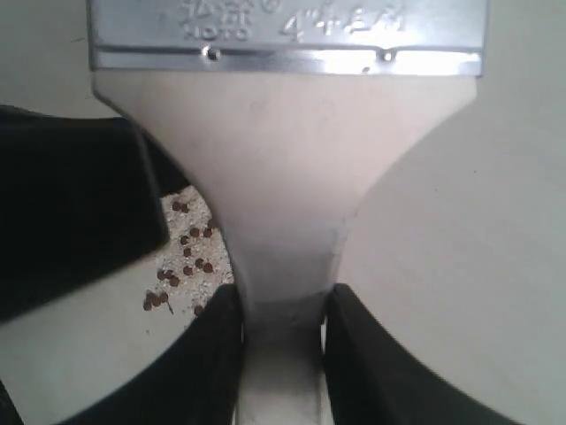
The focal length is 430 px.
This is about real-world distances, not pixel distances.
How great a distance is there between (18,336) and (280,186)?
490 millimetres

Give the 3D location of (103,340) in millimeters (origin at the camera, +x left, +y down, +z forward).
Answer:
(165, 134, 405)

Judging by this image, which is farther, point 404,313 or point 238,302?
point 404,313

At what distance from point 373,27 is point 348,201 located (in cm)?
3.5

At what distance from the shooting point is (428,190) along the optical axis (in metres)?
0.284

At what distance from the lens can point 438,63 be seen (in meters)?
0.087

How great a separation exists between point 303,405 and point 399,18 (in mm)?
90

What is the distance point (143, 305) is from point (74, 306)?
9.2 centimetres

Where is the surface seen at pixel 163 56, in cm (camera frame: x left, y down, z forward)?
(2.3, -2.7, 8.5)

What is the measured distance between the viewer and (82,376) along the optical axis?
1.352 feet

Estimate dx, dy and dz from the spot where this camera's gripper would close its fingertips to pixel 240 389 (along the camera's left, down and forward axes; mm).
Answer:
(12, 13, -14)

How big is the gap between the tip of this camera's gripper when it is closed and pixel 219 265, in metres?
0.238

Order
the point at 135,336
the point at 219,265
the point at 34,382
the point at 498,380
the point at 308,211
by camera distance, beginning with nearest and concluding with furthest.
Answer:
the point at 308,211 < the point at 498,380 < the point at 219,265 < the point at 135,336 < the point at 34,382

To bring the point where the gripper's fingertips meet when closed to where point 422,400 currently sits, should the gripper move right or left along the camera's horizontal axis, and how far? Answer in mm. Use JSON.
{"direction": "right", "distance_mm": 20}

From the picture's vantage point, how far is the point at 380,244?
11.59 inches

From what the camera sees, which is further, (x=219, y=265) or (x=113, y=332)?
(x=113, y=332)

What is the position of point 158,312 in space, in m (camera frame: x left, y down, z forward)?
(0.106, 0.101, 0.378)

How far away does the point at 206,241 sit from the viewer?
360 millimetres

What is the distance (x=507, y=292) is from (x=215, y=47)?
24.0 cm

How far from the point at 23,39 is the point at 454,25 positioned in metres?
0.587

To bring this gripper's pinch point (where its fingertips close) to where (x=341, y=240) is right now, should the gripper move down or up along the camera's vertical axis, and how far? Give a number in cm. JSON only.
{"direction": "up", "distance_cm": 2.4}

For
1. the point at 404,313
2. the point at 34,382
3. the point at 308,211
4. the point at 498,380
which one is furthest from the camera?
the point at 34,382

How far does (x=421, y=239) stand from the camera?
11.12 inches

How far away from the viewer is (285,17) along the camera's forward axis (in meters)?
0.084

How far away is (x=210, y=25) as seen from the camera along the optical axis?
0.083 metres

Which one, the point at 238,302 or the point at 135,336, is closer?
the point at 238,302

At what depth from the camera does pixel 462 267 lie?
269 mm
